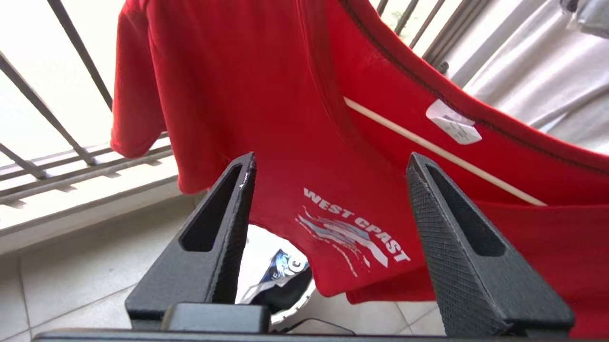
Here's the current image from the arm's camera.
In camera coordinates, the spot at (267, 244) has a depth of 34.2 in.
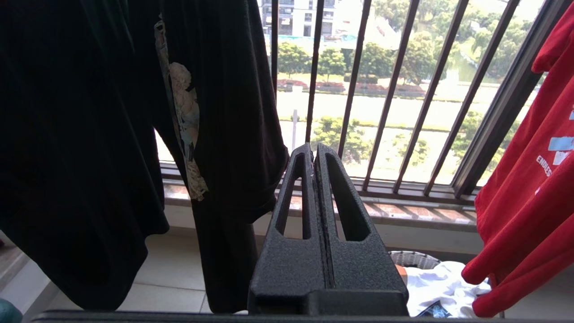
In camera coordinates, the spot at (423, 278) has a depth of 30.8 in.
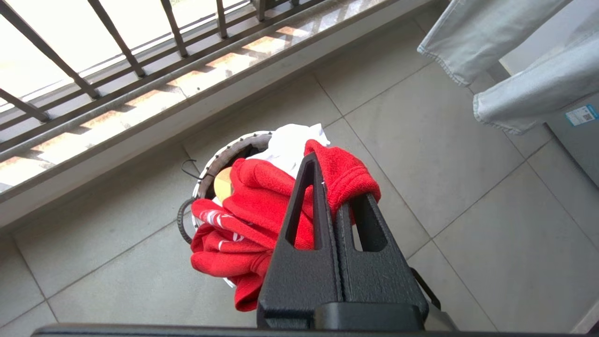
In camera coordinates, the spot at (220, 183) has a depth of 28.2 in.
